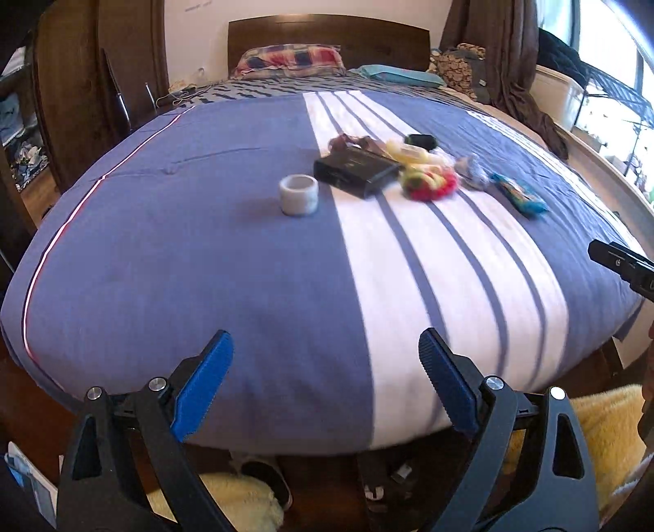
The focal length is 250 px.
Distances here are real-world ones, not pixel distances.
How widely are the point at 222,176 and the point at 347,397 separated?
10.69 inches

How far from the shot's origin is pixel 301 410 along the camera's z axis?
128 millimetres

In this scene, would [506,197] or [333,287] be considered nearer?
[333,287]

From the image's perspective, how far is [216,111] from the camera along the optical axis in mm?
549

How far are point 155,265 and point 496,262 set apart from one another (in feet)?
0.937

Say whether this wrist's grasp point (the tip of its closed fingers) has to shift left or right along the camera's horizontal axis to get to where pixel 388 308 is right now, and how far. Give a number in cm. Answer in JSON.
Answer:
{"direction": "right", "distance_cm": 3.9}

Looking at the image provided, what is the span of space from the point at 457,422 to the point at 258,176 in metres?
0.285

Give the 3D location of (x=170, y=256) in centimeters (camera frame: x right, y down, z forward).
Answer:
(-13.2, -0.6, 18.2)

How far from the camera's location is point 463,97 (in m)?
1.142

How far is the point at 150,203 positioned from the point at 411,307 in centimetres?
29.4

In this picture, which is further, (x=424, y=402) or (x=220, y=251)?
(x=220, y=251)

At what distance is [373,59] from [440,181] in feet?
5.868

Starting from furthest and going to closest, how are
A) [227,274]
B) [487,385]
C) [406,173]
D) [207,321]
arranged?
1. [406,173]
2. [227,274]
3. [207,321]
4. [487,385]

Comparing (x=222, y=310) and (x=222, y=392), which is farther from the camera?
(x=222, y=310)

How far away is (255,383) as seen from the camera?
0.422 feet

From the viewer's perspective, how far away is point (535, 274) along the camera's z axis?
170mm

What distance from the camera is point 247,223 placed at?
0.690 feet

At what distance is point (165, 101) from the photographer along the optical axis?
1.150 m

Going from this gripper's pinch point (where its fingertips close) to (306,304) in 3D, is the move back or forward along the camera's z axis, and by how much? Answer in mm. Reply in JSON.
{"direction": "forward", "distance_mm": 26}

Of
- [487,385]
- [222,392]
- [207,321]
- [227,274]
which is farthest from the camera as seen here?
[227,274]

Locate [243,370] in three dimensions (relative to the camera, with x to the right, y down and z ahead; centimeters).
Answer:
(-4.9, 6.2, 13.1)

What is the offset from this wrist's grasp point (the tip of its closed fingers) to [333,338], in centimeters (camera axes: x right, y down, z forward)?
(0.4, 0.9, 1.3)

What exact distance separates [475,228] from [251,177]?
0.807 feet

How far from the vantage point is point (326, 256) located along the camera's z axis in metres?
0.184

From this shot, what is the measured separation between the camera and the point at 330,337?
144 millimetres

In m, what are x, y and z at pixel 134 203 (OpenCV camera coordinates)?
(-0.242, -0.075, 0.239)

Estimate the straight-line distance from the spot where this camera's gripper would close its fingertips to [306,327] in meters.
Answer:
0.021
